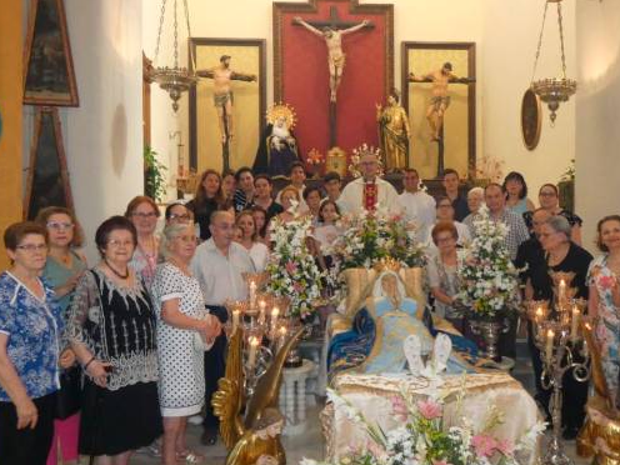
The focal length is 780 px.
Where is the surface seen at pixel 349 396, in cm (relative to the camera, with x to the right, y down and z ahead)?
(22, 90, 429)

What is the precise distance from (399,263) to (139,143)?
5.05 meters

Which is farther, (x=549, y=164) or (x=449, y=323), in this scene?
(x=549, y=164)

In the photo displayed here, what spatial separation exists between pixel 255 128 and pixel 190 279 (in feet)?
34.4

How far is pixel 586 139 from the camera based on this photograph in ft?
30.4

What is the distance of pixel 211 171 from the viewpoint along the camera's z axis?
8.17 metres

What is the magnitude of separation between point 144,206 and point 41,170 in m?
2.61

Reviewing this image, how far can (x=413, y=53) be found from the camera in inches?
609

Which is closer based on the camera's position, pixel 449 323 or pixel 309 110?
pixel 449 323

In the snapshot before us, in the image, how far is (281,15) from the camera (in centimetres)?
1539

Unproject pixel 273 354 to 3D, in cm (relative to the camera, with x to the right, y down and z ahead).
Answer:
(-23, 77, 502)

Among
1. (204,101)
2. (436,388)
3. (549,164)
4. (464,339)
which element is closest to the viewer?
(436,388)

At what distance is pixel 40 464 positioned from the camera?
415cm

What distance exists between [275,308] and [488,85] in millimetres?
11806

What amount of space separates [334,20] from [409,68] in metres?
1.73

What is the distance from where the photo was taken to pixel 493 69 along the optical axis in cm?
1496

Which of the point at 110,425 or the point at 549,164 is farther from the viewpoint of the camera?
the point at 549,164

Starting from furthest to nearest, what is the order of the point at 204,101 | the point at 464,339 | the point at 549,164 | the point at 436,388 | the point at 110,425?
the point at 204,101, the point at 549,164, the point at 464,339, the point at 110,425, the point at 436,388

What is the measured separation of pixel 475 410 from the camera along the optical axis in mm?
4285

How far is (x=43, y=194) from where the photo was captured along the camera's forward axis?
26.0 ft

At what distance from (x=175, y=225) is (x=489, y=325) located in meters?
2.51

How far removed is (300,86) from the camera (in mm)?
15444

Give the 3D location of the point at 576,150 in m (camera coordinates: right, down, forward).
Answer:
(3.33, -1.02, 9.59)
